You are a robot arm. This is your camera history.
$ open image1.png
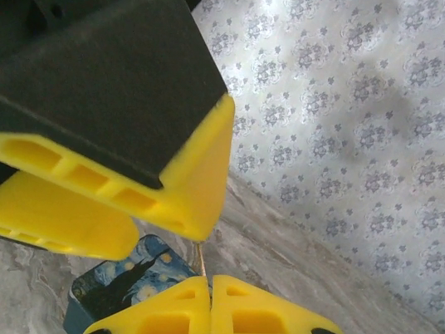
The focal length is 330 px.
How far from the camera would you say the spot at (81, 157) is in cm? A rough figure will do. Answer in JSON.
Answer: {"value_cm": 6}
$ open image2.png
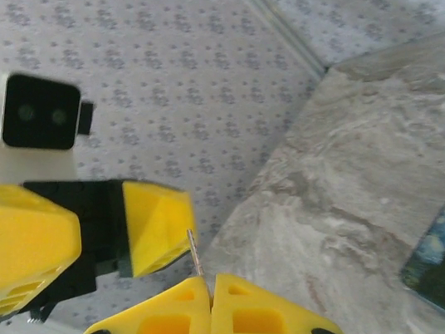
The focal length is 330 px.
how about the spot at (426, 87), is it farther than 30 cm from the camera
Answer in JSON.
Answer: {"value": true}
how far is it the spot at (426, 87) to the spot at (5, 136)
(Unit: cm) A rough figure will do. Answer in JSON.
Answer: {"value_cm": 60}
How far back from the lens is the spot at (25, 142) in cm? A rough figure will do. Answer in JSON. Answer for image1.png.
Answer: {"value_cm": 6}
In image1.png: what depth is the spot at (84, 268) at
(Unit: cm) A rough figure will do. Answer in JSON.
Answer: {"value_cm": 41}
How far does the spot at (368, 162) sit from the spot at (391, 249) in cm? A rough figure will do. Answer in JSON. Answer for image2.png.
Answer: {"value_cm": 17}
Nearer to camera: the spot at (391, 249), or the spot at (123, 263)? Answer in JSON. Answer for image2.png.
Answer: {"value": "spot at (123, 263)"}
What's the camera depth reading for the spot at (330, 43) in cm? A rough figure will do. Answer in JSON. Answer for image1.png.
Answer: {"value_cm": 59}
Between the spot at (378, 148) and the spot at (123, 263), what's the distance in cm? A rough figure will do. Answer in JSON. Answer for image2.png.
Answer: {"value_cm": 48}
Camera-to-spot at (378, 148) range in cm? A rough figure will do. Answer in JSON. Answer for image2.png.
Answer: {"value_cm": 54}
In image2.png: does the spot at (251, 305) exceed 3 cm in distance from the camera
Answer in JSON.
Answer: {"value": true}
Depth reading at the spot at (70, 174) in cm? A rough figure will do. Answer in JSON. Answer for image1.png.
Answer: {"value_cm": 7}
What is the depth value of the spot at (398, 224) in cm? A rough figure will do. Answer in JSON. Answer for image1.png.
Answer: {"value_cm": 63}
